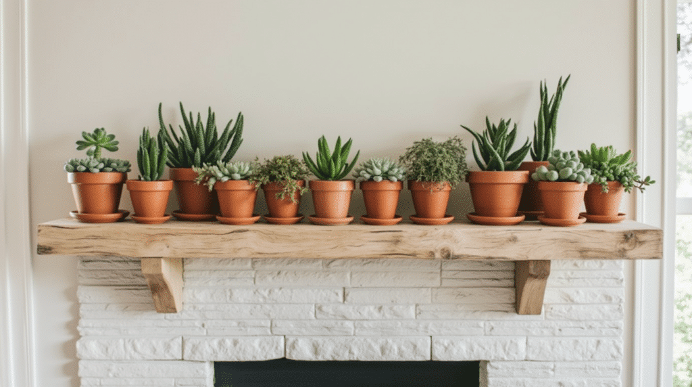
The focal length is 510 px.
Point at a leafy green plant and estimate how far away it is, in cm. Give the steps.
Location: (201, 141)
Edges: (166, 142), (241, 138)
Size in the image = sqrt((241 - 166)^2 + (142 - 138)^2) = 75 px
Actual size: about 21.2 cm
Depth = focal length * actual size / size in the image = 510 * 21.2 / 75 = 144.2 cm
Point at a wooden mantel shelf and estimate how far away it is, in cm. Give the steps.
Location: (352, 243)
Edges: (37, 247), (662, 247)
Size in the image = 662 - 37 = 625 px
Actual size: about 158.6 cm
Depth = focal length * actual size / size in the image = 510 * 158.6 / 625 = 129.4 cm
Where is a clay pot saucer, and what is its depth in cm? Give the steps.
Location: (99, 216)
Edges: (70, 216), (128, 214)
Size in the image = sqrt((128 - 70)^2 + (216 - 214)^2) = 58 px
Actual size: about 15.5 cm
Depth = focal length * actual size / size in the image = 510 * 15.5 / 58 = 136.3 cm
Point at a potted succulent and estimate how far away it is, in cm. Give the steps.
Location: (541, 147)
Edges: (526, 218), (560, 77)
Size in the image = sqrt((560 - 526)^2 + (218 - 77)^2) = 145 px
Actual size: about 40.8 cm
Depth = focal length * actual size / size in the image = 510 * 40.8 / 145 = 143.5 cm
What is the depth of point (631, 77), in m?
1.526
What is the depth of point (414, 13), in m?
1.524
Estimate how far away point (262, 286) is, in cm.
153.0
